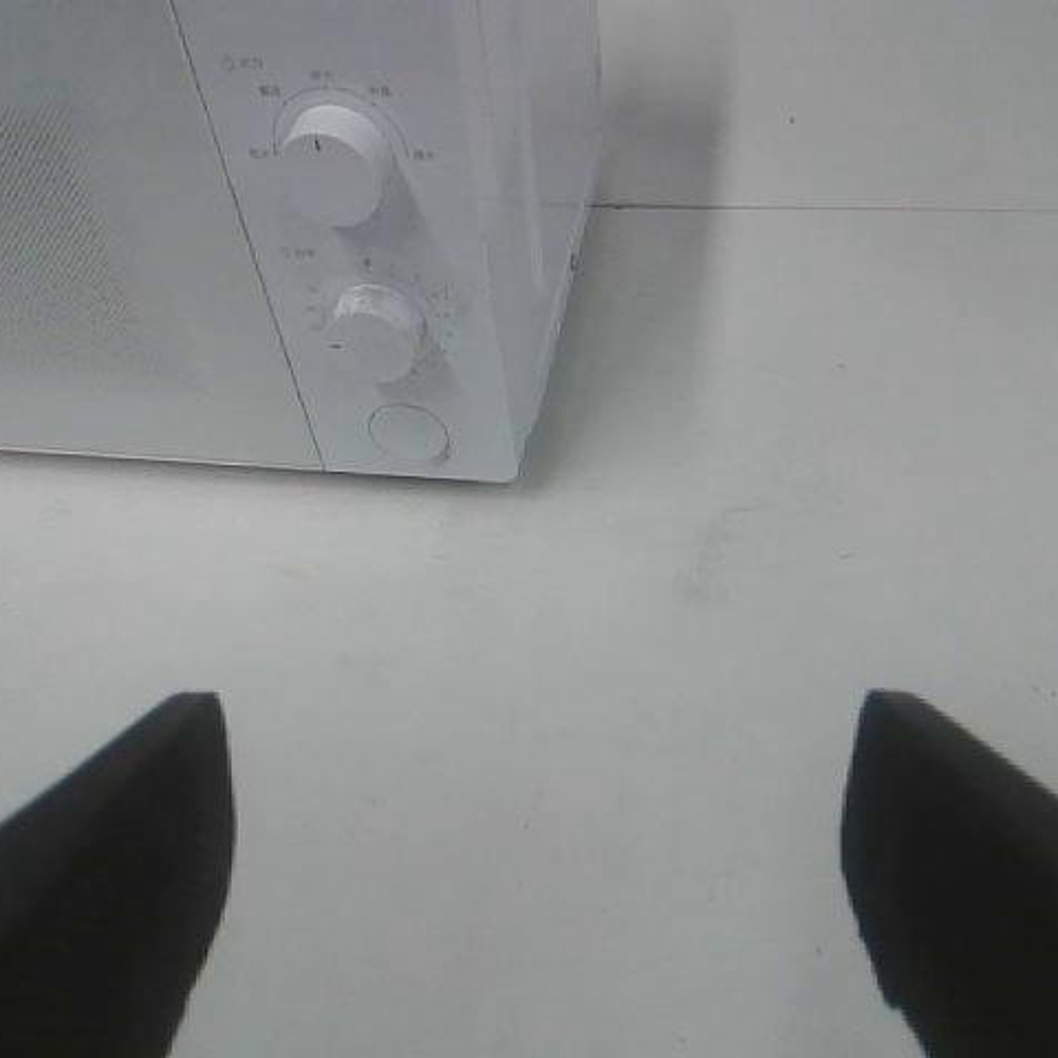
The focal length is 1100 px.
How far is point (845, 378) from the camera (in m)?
0.55
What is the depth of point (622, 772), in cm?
41.3
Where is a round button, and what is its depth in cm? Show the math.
Position in the image: (411, 430)
Edges: (369, 433), (446, 433)
Apparent span = 446 - 369 = 77 px
Actual span ≈ 3.5 cm
Distance = focal length * actual span / apparent span = 1100 * 3.5 / 77 = 50.0 cm
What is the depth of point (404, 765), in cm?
42.4
